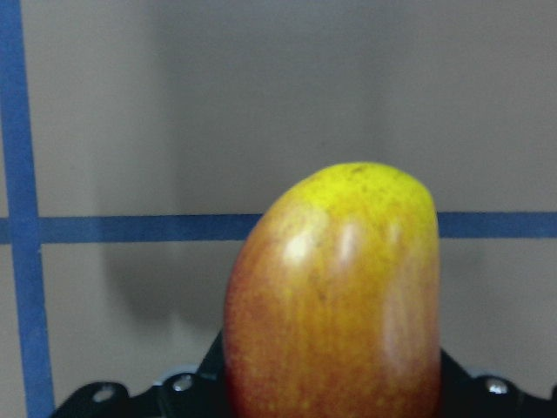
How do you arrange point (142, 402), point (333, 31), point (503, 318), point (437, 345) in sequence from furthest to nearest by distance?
1. point (503, 318)
2. point (333, 31)
3. point (437, 345)
4. point (142, 402)

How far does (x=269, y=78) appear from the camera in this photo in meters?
0.154

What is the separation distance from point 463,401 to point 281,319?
0.053 meters

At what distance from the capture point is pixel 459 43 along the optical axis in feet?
0.509

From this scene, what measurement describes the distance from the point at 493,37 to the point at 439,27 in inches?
0.86

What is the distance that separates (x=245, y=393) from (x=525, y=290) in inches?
5.04

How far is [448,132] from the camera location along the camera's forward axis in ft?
0.526

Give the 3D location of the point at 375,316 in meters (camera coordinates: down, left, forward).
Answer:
(0.030, -0.025, 0.112)

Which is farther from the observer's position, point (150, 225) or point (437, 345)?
point (150, 225)

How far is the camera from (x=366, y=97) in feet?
0.514

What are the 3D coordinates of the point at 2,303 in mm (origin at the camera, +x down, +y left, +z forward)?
(38, 113, 161)

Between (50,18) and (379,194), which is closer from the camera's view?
(379,194)

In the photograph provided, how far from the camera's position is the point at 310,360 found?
11.0cm

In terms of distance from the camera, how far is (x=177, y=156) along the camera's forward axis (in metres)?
0.156

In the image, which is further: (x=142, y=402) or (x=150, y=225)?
(x=150, y=225)

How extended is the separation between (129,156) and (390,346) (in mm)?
114

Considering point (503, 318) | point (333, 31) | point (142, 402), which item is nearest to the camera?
point (142, 402)

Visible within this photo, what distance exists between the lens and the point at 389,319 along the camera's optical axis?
0.113 m

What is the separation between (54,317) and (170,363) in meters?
0.051

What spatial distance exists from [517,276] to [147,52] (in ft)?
0.570

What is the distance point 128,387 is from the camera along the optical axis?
17.3 cm

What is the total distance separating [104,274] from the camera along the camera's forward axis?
0.162 meters

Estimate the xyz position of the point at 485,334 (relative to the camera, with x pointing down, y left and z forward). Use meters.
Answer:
(0.055, -0.086, 0.175)
